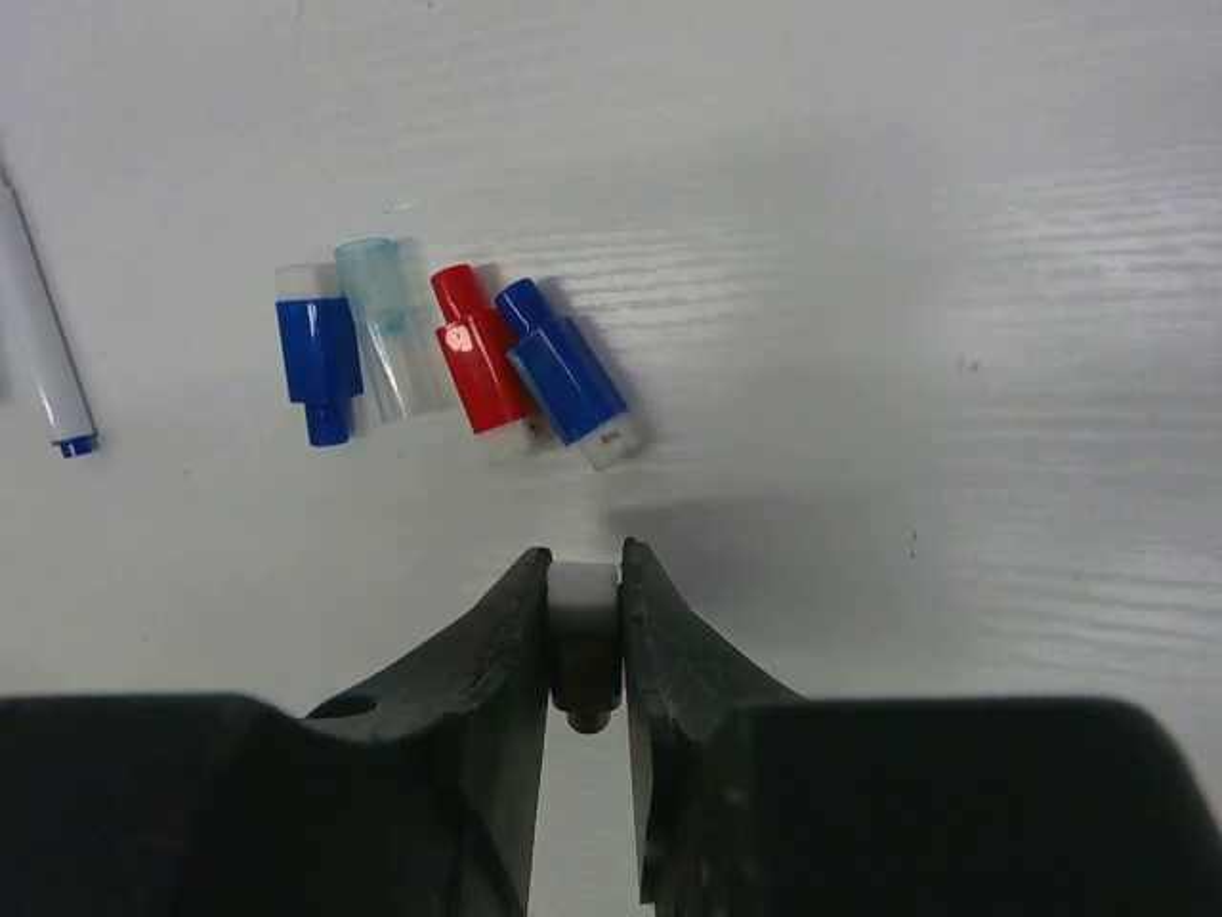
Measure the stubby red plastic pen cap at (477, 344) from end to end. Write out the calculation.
Real size ≈ 4.1 cm
Opposite edges: (452, 266), (514, 454)
Size in the image = √((514 − 452)² + (454 − 266)²) = 198 px
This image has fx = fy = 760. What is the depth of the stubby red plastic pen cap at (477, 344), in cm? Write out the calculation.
Depth = focal length × real size ÷ size in the image = 760 × 4.1 ÷ 198 = 15.7 cm
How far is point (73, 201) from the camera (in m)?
0.189
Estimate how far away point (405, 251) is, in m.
0.164
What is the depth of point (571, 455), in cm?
16.4
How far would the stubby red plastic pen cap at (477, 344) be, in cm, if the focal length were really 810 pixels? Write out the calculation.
Depth = focal length × real size ÷ size in the image = 810 × 4.1 ÷ 198 = 16.8 cm
